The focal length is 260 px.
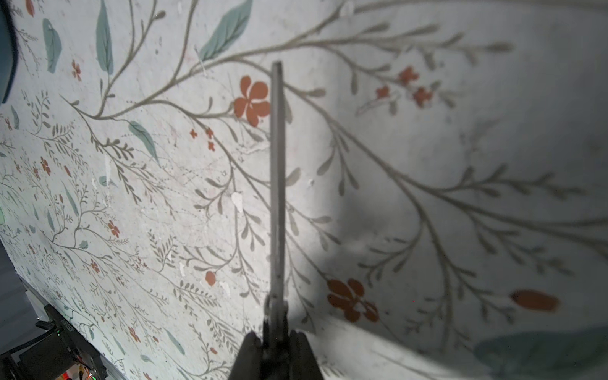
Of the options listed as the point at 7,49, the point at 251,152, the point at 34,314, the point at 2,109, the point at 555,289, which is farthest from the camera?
the point at 34,314

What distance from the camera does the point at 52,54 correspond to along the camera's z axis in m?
0.144

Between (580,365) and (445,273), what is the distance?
3.4 cm

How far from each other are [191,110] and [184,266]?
8.8cm

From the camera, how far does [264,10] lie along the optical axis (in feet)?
0.256

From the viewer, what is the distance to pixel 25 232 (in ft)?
1.099

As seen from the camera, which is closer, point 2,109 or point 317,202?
point 317,202

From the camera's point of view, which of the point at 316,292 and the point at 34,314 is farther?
the point at 34,314

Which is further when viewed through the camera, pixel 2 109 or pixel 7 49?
pixel 2 109

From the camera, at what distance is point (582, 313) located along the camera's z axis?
0.219 feet

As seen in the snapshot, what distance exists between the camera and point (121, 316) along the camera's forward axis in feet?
0.776

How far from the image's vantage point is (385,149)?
0.075m

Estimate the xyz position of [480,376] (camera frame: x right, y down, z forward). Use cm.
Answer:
(5.3, 5.4, 8.3)

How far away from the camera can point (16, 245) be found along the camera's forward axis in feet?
1.316

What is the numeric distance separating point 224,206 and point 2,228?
61.3 centimetres

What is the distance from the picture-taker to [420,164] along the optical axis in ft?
0.237

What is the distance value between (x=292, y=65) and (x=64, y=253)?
13.68 inches

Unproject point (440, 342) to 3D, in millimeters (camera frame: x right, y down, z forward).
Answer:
(43, 46, 85)

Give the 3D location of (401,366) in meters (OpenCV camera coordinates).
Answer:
(0.035, 0.060, 0.095)

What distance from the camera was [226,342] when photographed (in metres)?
0.151

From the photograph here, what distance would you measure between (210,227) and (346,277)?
0.069 meters

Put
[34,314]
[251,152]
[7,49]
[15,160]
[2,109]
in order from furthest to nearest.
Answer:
[34,314], [15,160], [2,109], [7,49], [251,152]

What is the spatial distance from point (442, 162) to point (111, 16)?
14.3cm
